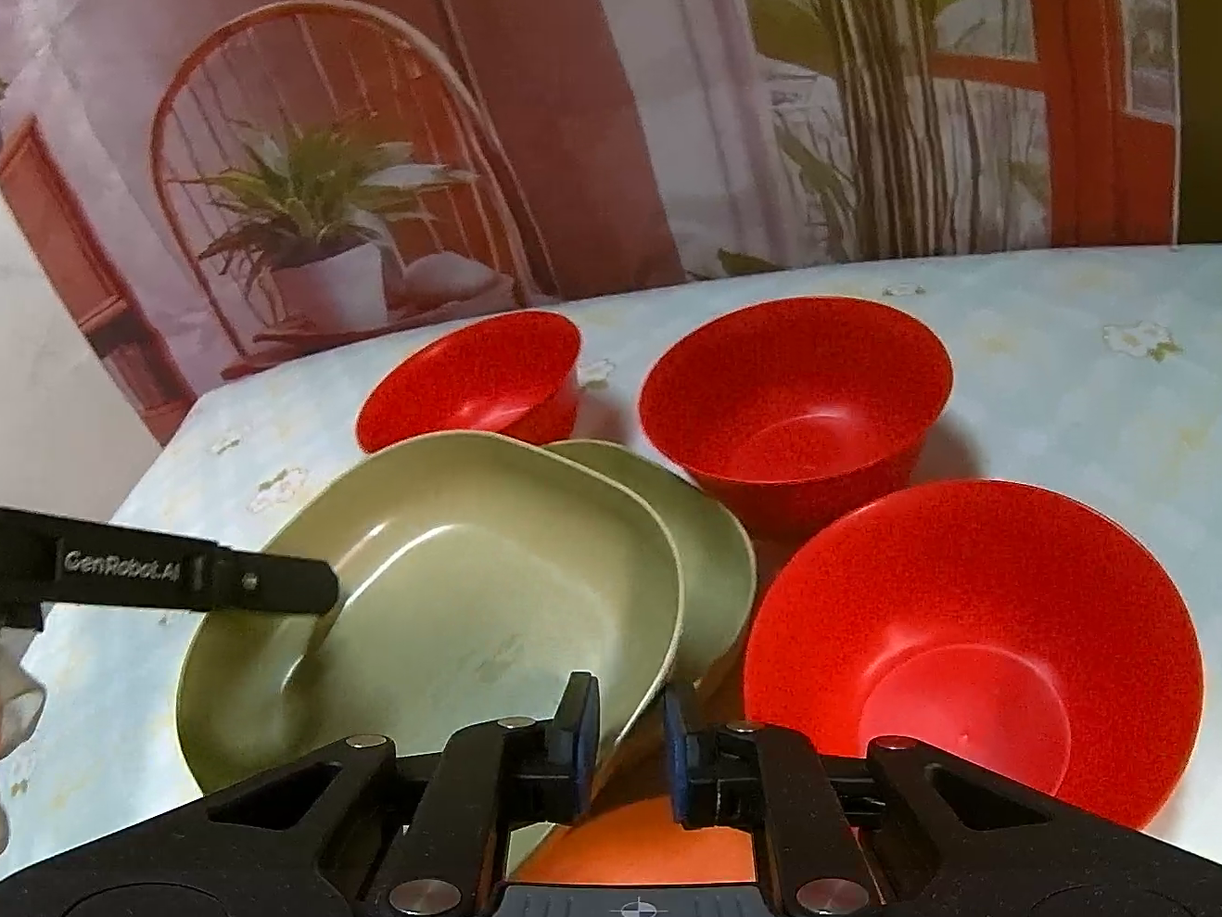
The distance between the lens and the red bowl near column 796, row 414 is 0.300 m.
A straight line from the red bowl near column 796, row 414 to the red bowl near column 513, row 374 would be 0.154 m long.
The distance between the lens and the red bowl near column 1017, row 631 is 0.188 m.
